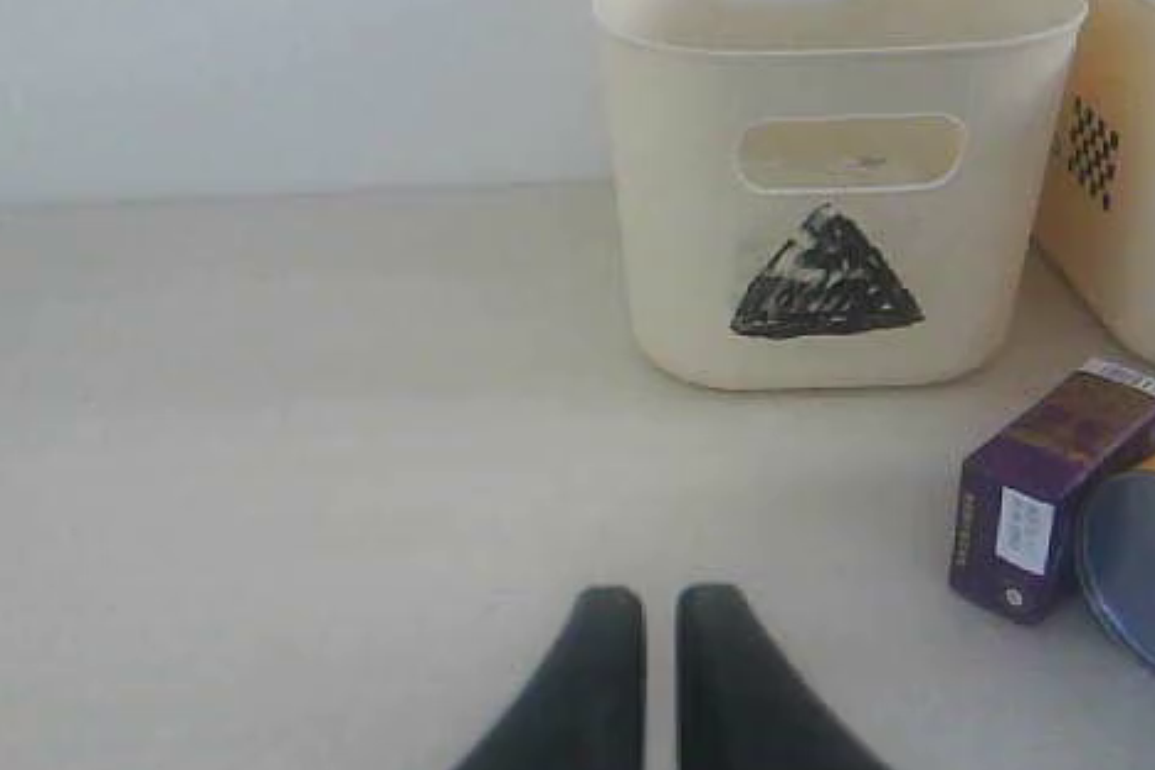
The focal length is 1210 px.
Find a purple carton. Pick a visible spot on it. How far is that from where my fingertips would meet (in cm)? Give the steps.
Where the fingertips would meet: at (681, 715), depth ≈ 12.0 cm
Purple carton: at (1052, 487), depth ≈ 35.6 cm
Ahead = object depth - fingertip depth = 35.6 - 12.0 = 23.6 cm
Right of the fingertips ≈ 11.2 cm
Down from the fingertips ≈ -0.4 cm
Total distance = √(ahead² + right² + down²) = √(23.6² + 11.2² + (-0.4)²) = 26.1 cm
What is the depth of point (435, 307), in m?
0.56
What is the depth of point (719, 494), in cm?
44.1
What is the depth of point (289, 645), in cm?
38.2
